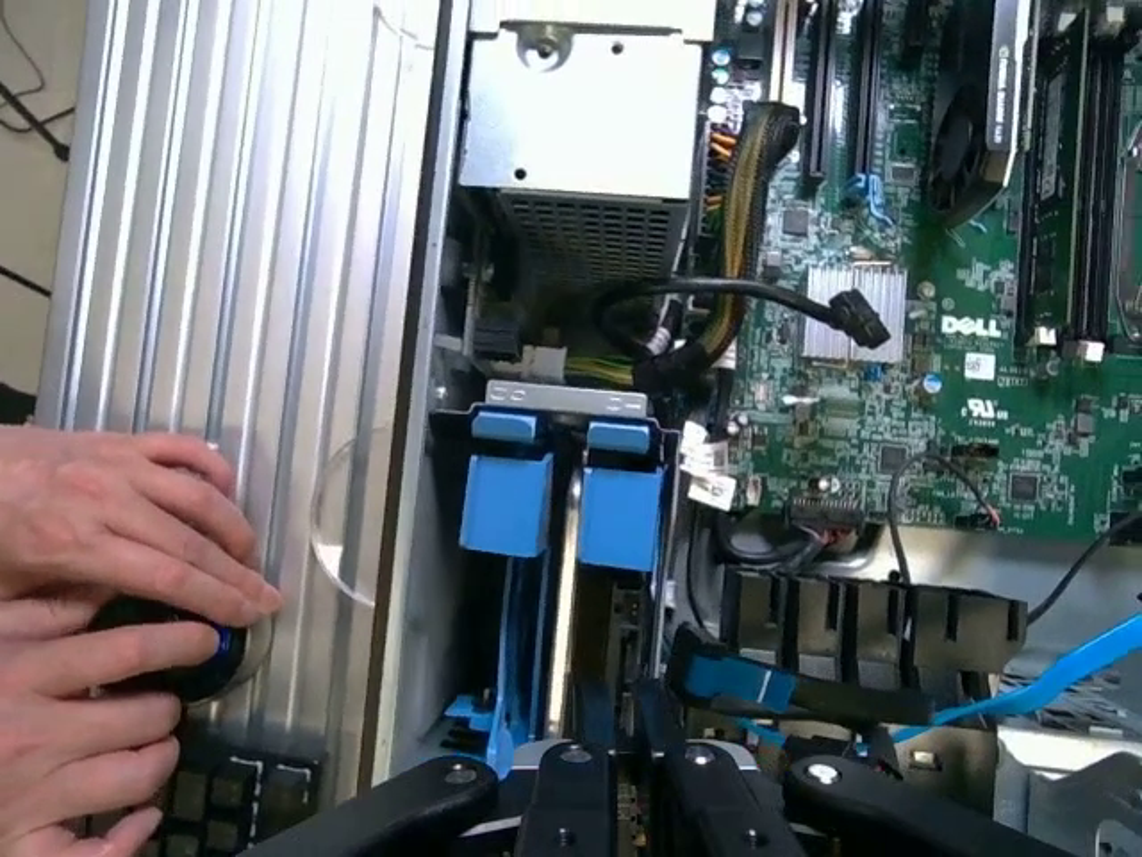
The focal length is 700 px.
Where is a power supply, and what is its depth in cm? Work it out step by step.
Location: (580, 133)
Opposite edges: (463, 132), (693, 150)
Span in pixels = sqrt((693 - 463)**2 + (150 - 132)**2) = 231 px
Real span ~ 6.3 cm
Distance from the camera = focal length * real span / span in pixels = 700 * 6.3 / 231 = 19.1 cm
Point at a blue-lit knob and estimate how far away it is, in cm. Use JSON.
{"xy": [215, 668], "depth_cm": 33.1}
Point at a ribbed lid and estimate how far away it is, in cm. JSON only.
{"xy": [266, 268], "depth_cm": 37.9}
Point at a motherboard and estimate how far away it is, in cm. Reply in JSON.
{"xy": [930, 384], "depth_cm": 31.7}
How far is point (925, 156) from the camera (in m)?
0.330
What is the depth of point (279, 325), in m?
0.374
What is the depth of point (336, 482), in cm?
36.7
